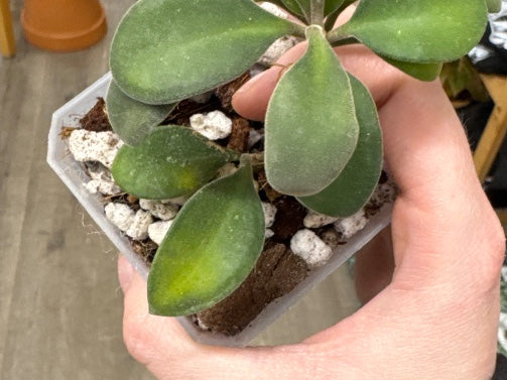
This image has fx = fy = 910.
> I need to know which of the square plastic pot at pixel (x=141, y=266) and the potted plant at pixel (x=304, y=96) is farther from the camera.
square plastic pot
